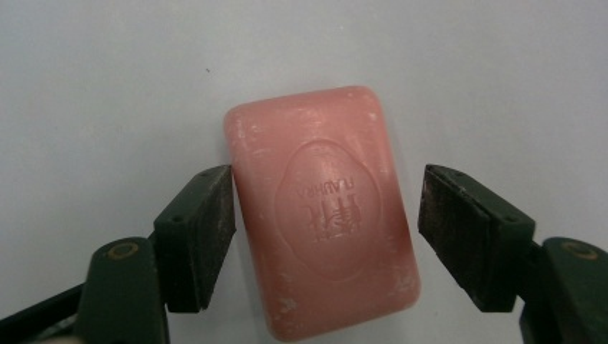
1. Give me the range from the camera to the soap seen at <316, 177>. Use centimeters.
Close to 9.3 cm.
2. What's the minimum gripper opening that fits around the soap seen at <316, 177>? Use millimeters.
Around 48 mm, I'd say.
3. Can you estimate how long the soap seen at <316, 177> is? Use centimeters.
Roughly 7.2 cm at its longest.
